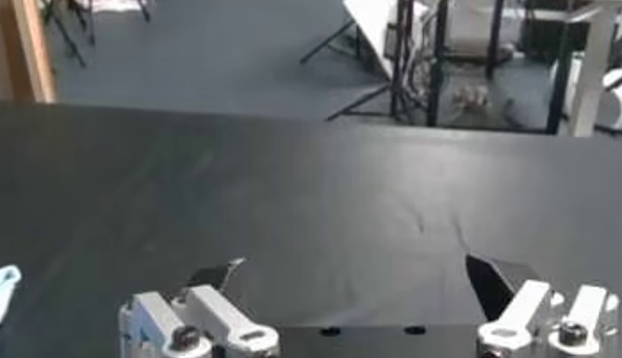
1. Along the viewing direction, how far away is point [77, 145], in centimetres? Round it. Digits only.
54
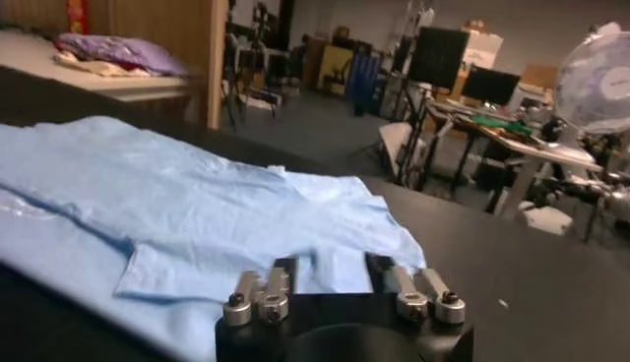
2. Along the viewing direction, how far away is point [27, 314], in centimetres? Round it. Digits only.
21
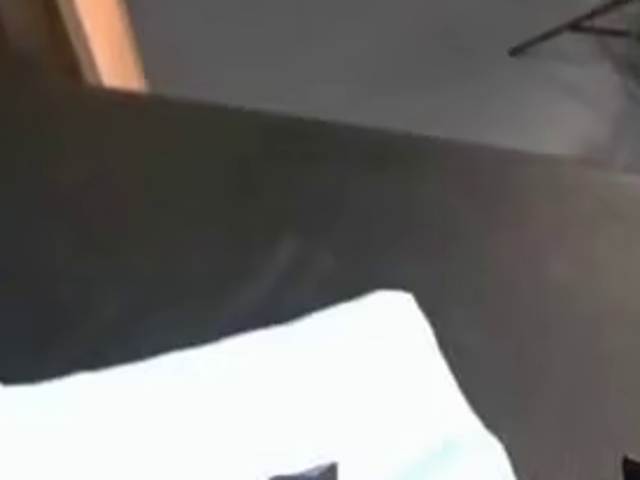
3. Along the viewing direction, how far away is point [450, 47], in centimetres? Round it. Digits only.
225
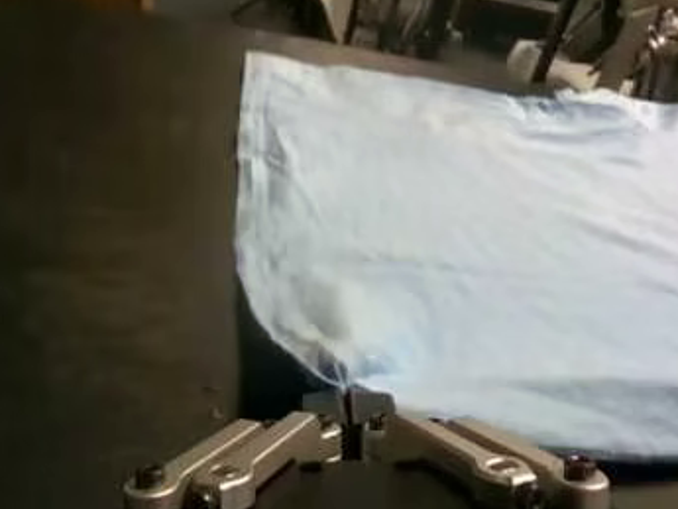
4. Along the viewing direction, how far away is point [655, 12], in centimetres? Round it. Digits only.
168
